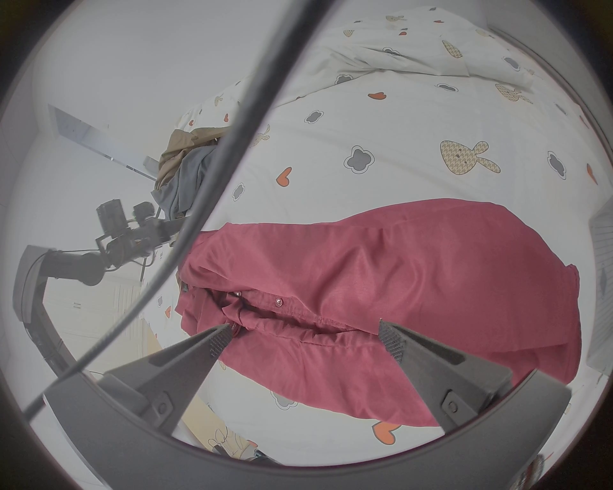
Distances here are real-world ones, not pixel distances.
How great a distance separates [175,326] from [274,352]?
1.377 ft

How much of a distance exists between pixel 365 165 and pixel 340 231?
0.418ft

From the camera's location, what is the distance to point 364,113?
0.242m

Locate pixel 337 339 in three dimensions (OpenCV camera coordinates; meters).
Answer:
(0.033, 0.099, 0.156)

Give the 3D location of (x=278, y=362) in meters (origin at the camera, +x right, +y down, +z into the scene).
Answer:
(-0.036, 0.151, 0.184)

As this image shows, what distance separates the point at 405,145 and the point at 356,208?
122 millimetres

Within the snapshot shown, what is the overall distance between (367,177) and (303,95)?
0.366 metres

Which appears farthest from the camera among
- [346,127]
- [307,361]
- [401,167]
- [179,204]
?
[179,204]

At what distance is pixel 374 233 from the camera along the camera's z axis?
6.07 inches

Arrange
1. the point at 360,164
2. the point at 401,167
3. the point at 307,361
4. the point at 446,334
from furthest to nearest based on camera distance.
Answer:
the point at 360,164, the point at 401,167, the point at 307,361, the point at 446,334

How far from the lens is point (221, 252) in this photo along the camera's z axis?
186 mm

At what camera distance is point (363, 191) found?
210 millimetres

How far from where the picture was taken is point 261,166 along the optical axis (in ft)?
1.140

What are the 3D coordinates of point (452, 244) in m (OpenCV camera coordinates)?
(0.130, -0.001, 0.116)

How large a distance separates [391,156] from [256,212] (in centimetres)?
24.9

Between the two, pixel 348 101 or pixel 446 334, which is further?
pixel 348 101

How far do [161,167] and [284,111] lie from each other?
0.495 m

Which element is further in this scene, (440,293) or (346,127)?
(346,127)

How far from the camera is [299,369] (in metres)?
0.167

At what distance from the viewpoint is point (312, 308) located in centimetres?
16.3

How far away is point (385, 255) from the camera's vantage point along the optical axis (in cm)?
14.7

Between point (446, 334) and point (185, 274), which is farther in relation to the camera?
point (185, 274)

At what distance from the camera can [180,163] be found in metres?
0.446
